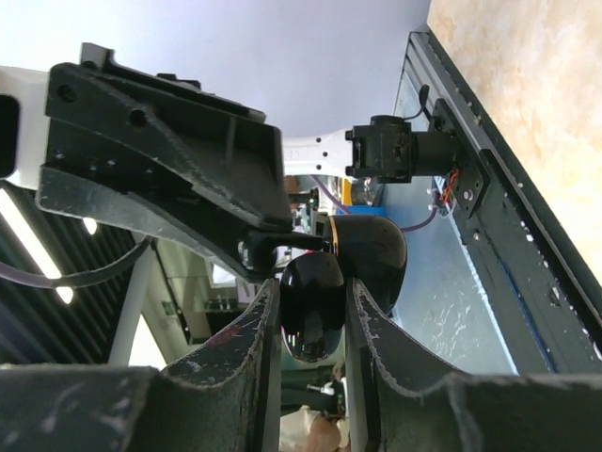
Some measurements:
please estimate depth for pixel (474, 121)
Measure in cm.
Measured from the camera, pixel (474, 121) is 51.0 cm away.
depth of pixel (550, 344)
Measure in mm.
Pixel (550, 344) sits 368 mm from the camera.
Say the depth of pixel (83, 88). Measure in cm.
The estimated depth of pixel (83, 88) from the camera is 17.4 cm.
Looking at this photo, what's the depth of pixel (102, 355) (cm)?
The distance from the camera to pixel (102, 355) is 405.8 cm.
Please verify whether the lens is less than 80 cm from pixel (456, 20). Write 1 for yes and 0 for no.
1
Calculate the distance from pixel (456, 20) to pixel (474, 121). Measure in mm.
The straight-line distance between pixel (456, 20) and pixel (474, 121) is 158 mm.
